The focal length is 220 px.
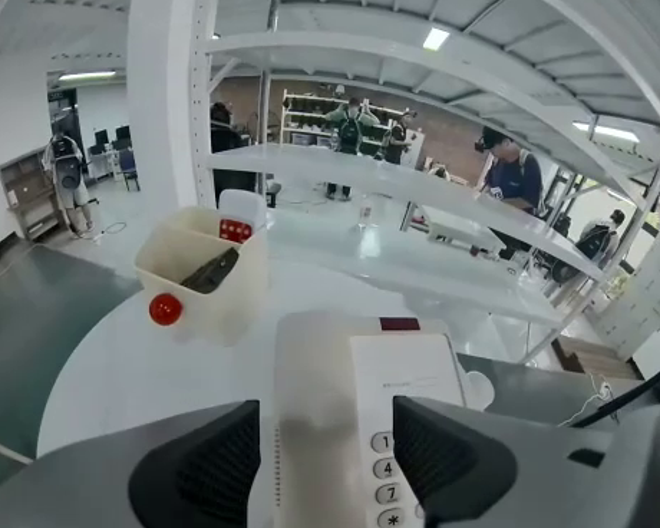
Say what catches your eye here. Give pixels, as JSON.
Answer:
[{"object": "cream plastic telephone handset", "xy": [314, 366]}]

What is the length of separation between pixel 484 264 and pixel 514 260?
1.296ft

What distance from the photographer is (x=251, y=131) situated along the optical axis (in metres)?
5.40

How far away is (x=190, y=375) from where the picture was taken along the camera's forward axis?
0.18 meters

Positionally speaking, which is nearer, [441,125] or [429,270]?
[429,270]

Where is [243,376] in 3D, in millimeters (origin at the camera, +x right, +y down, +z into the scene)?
(-87, 110, 187)

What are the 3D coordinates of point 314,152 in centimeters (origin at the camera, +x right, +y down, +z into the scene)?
(-7.8, -59.3, 111.0)

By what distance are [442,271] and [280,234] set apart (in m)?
0.87

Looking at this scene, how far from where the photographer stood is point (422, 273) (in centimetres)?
101.4

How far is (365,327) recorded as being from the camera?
0.563 feet

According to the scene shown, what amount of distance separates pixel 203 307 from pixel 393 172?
0.99m

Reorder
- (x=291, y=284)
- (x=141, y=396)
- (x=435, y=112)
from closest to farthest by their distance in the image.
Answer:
1. (x=141, y=396)
2. (x=291, y=284)
3. (x=435, y=112)

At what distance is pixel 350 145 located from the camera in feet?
10.67

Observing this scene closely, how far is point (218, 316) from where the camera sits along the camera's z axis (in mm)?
187

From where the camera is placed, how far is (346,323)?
0.17 m

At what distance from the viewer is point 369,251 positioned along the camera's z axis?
1108 millimetres

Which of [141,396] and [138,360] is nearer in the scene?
[141,396]

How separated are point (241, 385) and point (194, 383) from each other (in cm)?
4.9
